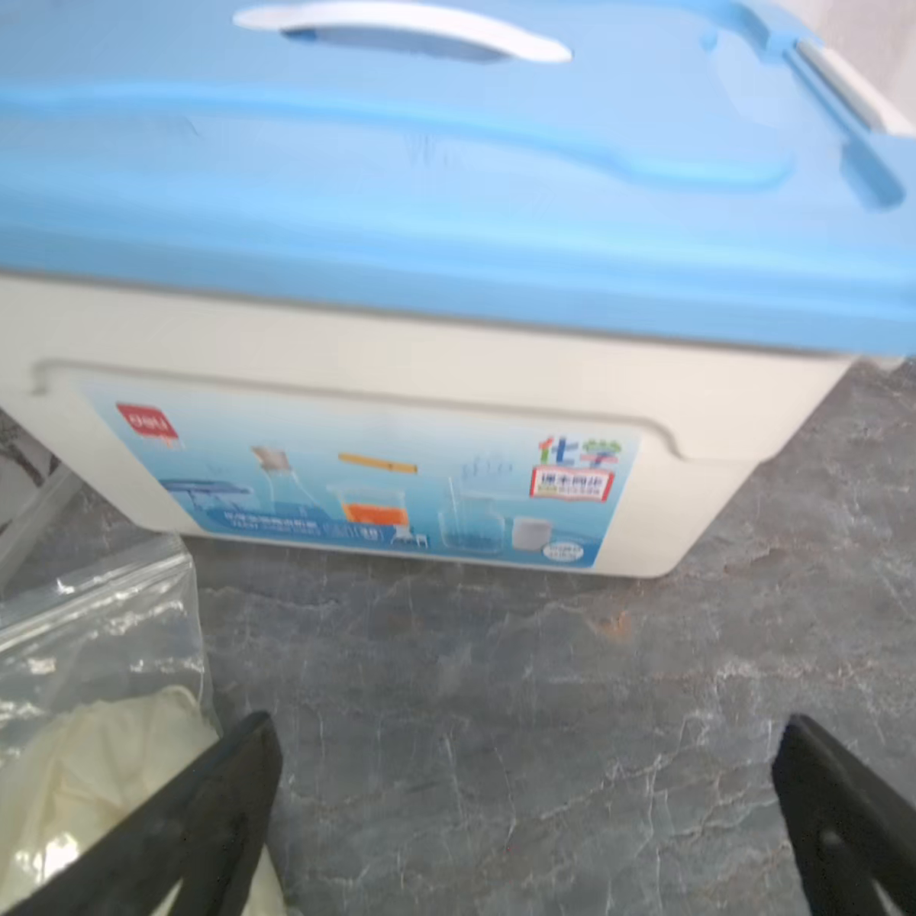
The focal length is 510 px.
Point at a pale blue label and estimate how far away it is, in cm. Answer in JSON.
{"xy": [364, 483], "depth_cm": 19.1}
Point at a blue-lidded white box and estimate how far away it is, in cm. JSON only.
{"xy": [381, 372], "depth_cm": 14.1}
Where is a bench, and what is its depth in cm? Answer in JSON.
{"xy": [886, 634], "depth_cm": 24.9}
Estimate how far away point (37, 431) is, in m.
0.179
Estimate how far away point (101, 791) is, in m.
0.164
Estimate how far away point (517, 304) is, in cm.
11.1
